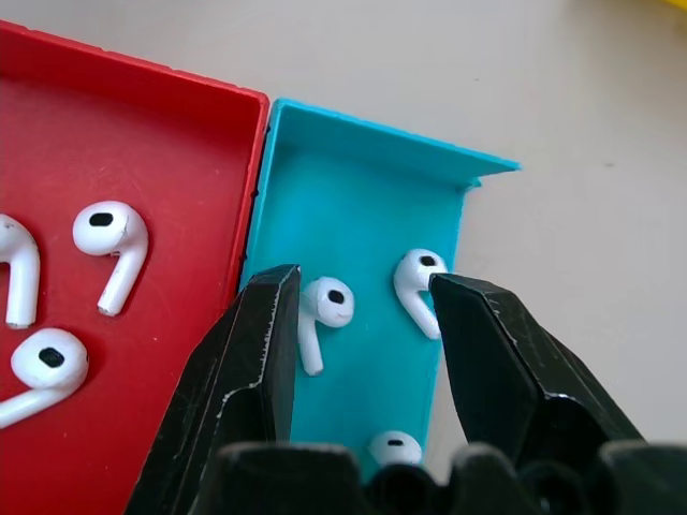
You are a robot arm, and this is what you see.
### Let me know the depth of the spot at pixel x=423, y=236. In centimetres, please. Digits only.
14

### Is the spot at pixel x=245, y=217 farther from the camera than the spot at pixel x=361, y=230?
No

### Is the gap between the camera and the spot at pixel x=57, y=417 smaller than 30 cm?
Yes

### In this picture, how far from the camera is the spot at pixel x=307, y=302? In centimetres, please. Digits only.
13

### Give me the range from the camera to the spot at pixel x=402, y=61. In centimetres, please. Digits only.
14

